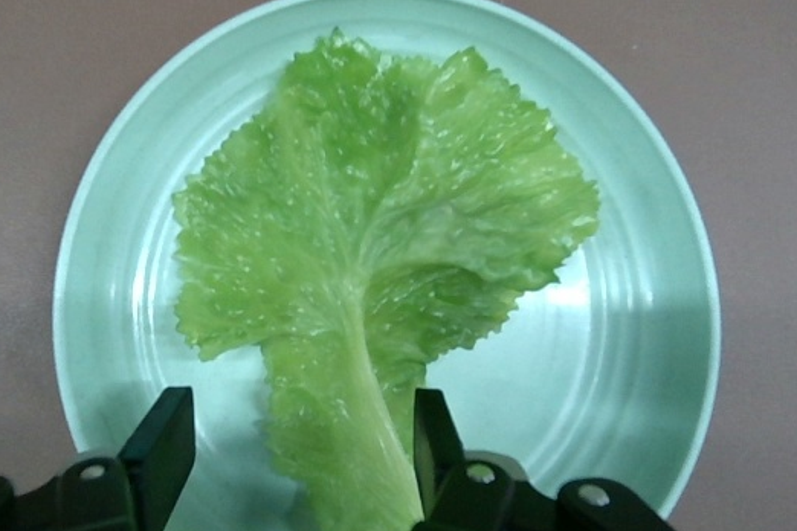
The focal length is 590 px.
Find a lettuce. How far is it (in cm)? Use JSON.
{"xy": [373, 222], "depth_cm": 17.8}
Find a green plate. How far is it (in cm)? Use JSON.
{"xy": [594, 383], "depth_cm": 19.6}
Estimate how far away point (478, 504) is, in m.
0.104
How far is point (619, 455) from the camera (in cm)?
18.4
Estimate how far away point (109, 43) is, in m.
0.203
